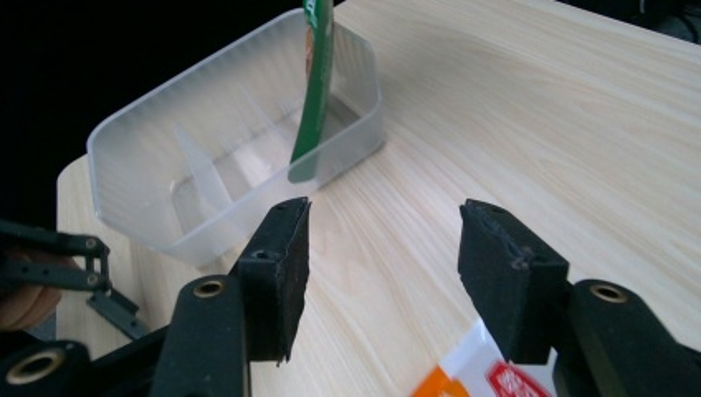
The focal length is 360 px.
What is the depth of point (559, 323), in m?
0.070
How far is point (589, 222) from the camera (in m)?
0.247
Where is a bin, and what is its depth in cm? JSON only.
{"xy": [167, 166], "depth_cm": 37.2}
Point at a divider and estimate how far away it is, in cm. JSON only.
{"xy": [204, 176], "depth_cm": 37.4}
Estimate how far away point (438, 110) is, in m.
0.350
